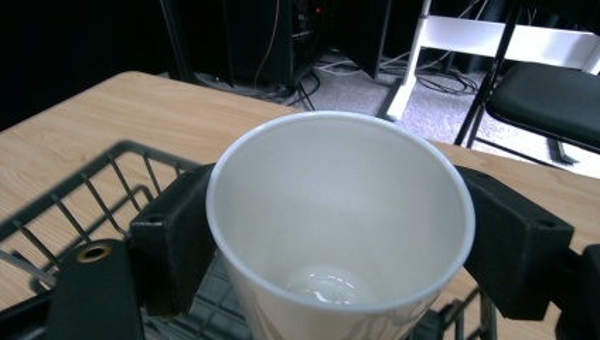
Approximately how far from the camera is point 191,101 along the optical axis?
1.493 ft

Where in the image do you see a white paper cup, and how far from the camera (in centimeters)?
(340,218), 13.2 centimeters

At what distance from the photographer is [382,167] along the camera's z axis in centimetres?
10.6

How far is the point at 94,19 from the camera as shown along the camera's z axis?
42.61 inches

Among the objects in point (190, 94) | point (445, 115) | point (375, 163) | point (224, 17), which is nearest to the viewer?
point (375, 163)

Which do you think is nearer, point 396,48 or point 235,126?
point 235,126

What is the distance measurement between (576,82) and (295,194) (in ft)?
3.694

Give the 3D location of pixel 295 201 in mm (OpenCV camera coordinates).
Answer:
(-2, 13, 124)

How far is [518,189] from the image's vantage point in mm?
321

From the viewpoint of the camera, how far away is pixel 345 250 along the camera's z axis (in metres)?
0.140

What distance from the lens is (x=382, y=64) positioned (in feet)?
6.592

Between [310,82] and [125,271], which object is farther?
[310,82]

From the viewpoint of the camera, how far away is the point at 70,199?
0.307m

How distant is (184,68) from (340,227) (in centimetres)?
145.0

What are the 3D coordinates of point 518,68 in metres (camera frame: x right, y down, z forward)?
(0.678, -0.312, 0.944)

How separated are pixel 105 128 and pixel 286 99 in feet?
4.217

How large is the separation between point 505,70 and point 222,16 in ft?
4.769

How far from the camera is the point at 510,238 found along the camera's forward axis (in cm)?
7.0
